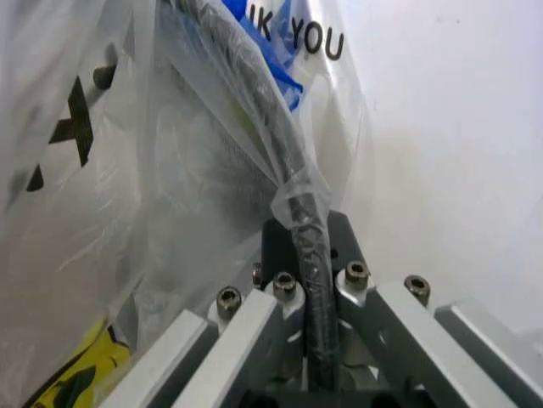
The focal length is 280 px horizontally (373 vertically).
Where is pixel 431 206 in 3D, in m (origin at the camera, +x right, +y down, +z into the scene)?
(0.215, -0.001, 0.362)

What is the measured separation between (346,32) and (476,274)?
0.957ft

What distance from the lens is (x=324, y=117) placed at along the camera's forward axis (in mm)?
383

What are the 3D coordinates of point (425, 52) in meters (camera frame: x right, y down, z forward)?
(0.185, -0.136, 0.321)

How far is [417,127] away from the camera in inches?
13.60

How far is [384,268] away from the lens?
0.410 m

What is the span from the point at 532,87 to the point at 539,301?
0.641 ft

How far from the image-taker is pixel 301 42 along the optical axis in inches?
14.48

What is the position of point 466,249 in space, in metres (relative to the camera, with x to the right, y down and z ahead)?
(0.258, 0.042, 0.357)

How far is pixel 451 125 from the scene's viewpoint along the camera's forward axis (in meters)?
0.329

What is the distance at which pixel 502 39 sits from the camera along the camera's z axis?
0.290m

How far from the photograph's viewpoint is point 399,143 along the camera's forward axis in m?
0.359

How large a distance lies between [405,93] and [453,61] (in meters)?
0.054

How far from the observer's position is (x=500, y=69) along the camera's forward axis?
29.7cm

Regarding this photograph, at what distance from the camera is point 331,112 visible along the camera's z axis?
1.236 feet

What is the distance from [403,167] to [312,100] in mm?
140

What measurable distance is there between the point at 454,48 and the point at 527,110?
91mm

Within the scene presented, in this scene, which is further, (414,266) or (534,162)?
(414,266)

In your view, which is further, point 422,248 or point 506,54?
point 422,248

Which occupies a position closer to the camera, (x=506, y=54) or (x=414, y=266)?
(x=506, y=54)

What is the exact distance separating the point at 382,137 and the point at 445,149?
0.247ft
